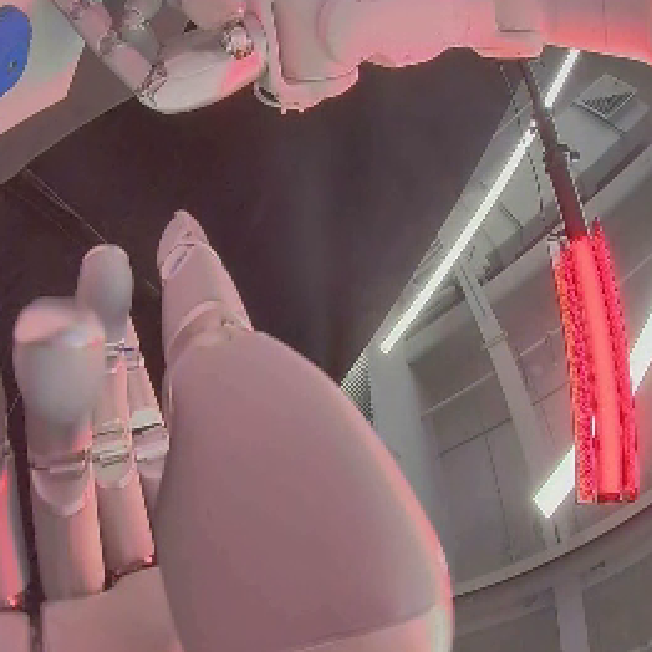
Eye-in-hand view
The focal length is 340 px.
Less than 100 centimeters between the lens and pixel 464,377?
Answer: no
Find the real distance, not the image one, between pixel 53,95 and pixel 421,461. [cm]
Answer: roughly 266.2 centimeters
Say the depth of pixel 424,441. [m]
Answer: roughly 2.692 meters
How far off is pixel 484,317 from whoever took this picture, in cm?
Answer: roughly 251.4 centimeters
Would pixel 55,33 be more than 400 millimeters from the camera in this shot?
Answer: no
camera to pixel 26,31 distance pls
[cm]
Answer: roughly 13.5 centimeters
